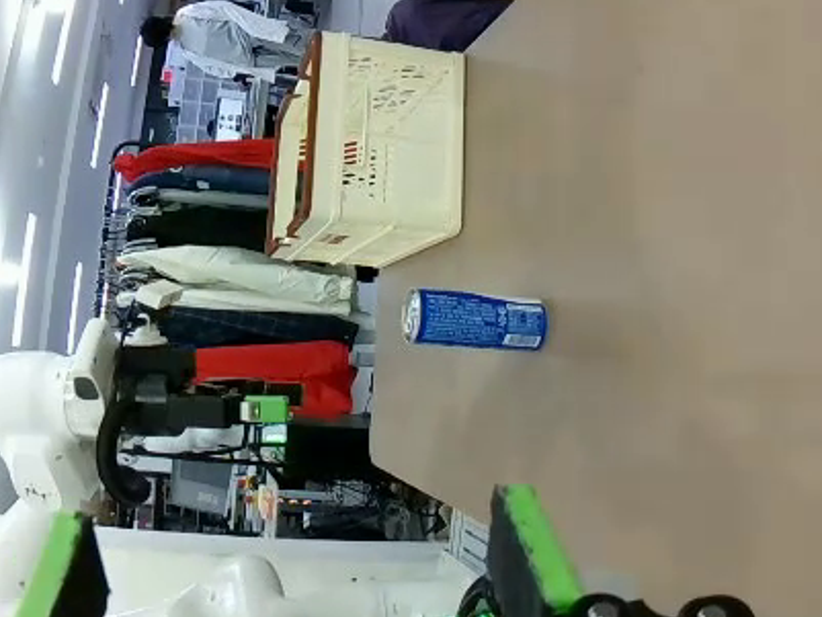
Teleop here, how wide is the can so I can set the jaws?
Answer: About 2.0 inches
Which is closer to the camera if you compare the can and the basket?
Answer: The can
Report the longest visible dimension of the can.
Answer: About 5.5 inches
